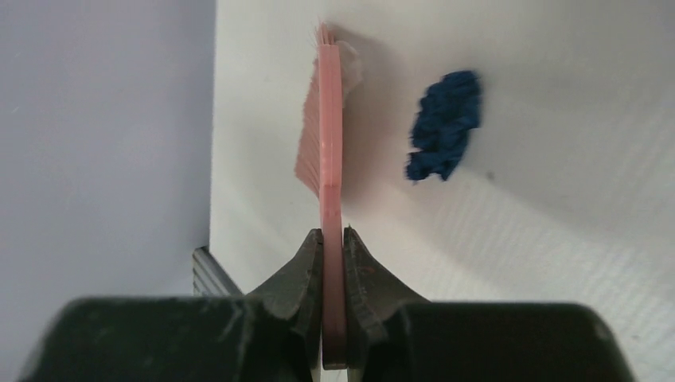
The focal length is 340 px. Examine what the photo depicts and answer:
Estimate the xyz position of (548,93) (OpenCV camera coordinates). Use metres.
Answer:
(0.090, -0.040, 0.141)

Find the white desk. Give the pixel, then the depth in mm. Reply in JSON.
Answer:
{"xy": [557, 255], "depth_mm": 153}

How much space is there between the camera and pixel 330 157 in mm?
145

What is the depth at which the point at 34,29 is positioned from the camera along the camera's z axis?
0.277m

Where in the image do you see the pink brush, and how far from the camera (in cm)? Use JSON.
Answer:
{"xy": [329, 134], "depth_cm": 14.6}

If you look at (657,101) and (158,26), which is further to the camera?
(158,26)

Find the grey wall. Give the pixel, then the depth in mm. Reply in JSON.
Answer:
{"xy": [103, 144], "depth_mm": 353}

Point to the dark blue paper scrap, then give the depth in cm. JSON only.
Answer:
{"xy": [445, 123], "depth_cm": 17.6}

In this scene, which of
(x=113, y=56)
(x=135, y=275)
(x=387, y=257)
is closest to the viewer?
(x=387, y=257)

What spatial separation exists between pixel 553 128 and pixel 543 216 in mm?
39

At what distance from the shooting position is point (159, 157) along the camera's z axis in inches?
15.63

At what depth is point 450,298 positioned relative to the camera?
0.654ft

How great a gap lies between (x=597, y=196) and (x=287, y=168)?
0.697 ft

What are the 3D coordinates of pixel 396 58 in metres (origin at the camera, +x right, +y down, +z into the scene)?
(0.035, -0.073, 0.190)

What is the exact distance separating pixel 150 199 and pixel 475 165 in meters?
0.390

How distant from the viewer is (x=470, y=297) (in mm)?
190

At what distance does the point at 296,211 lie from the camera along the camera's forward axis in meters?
0.295

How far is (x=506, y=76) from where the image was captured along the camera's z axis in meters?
0.151

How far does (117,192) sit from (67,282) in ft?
0.432

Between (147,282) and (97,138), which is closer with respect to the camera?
(97,138)

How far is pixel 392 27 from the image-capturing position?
0.616 ft
